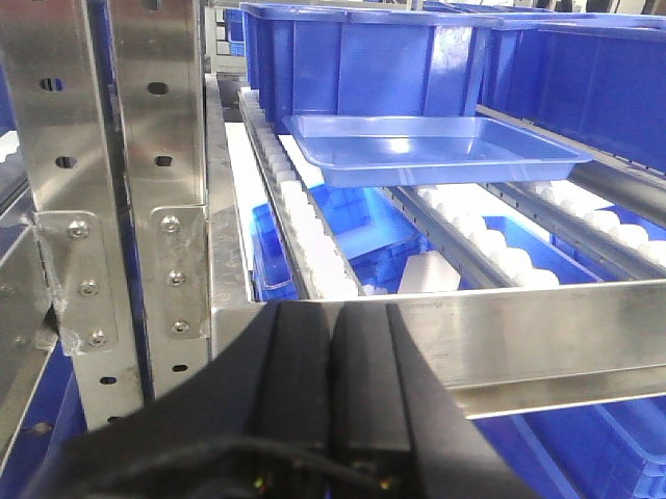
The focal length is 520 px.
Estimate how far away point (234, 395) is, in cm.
7.6
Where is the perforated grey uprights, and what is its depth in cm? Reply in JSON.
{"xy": [88, 192], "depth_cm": 32.3}
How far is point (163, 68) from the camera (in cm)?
30.2
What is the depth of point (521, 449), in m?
0.811
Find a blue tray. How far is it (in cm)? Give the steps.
Position in the image: (432, 151)
Edges: (302, 151), (582, 151)
Span in the image = 582 - 302 = 280 px
Real span ~ 32.3 cm
Depth = focal length * real span / span in the image = 520 * 32.3 / 280 = 60.0 cm
